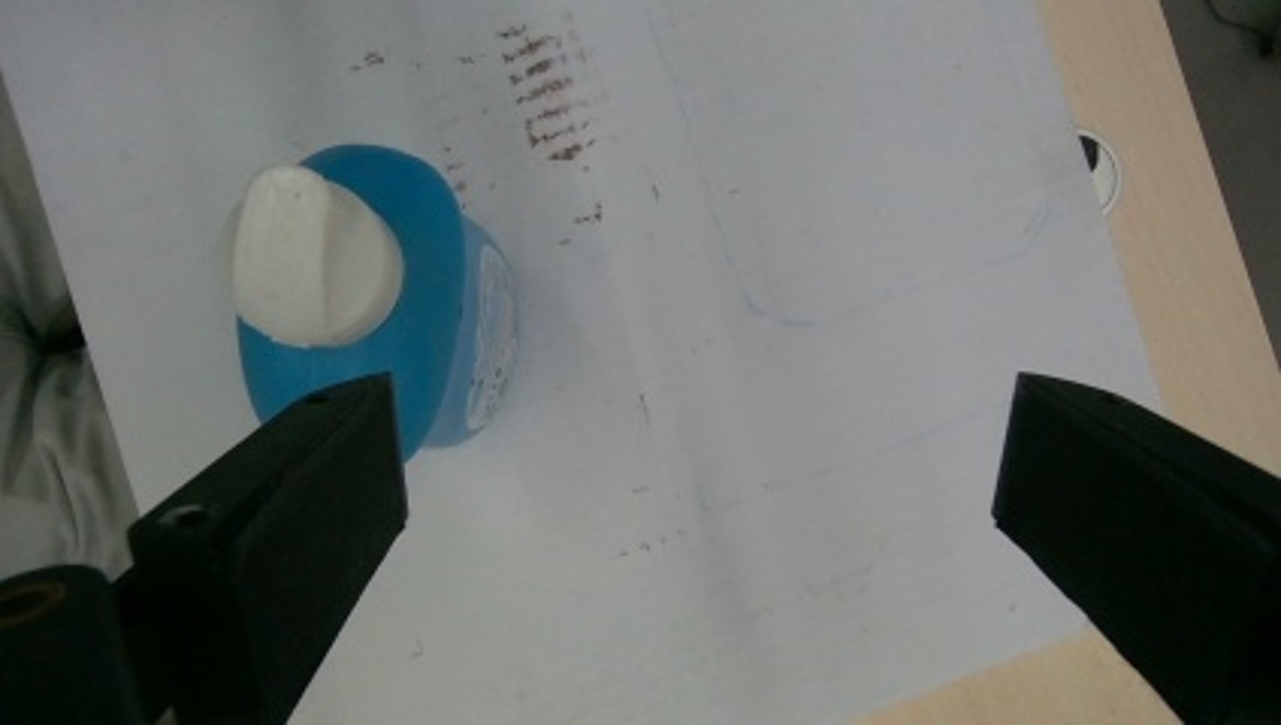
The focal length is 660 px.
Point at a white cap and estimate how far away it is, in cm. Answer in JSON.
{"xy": [318, 264], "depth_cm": 12.1}
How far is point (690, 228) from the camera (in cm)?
32.8
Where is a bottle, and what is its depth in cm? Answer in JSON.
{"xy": [370, 276], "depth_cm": 12.8}
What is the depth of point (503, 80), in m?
0.32
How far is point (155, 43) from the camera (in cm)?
30.8
